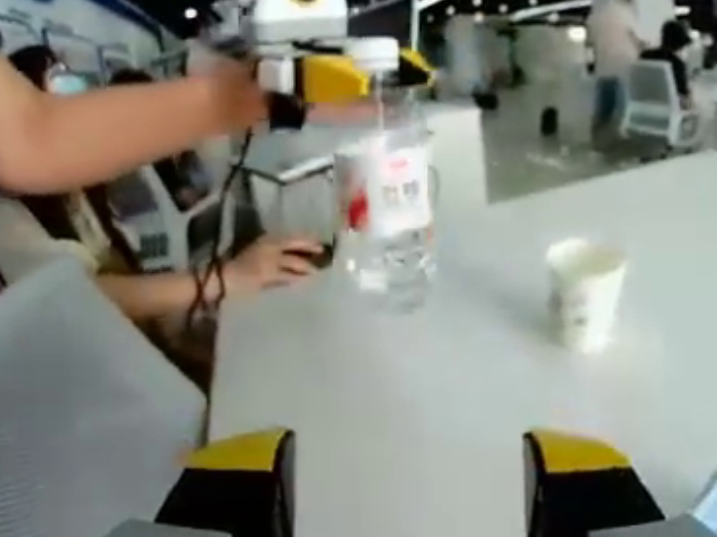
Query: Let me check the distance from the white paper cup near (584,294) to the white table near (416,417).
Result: Roughly 16.5 centimetres.
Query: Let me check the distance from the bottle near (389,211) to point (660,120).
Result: Roughly 274.4 centimetres.
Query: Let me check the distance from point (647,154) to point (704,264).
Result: Roughly 252.2 centimetres.
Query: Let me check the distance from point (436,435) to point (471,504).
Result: Roughly 6.7 centimetres.
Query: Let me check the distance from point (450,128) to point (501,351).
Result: Roughly 175.3 centimetres.
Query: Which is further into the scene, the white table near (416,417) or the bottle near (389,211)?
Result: The more distant is the white table.
